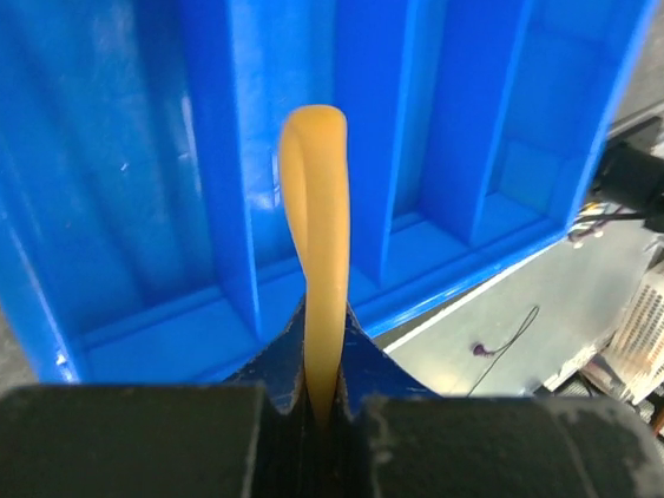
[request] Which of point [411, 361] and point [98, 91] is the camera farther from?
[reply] point [411, 361]
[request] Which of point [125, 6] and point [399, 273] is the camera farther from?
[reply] point [399, 273]
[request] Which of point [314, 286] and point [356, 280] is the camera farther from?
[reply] point [356, 280]
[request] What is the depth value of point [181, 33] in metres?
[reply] 0.201 m
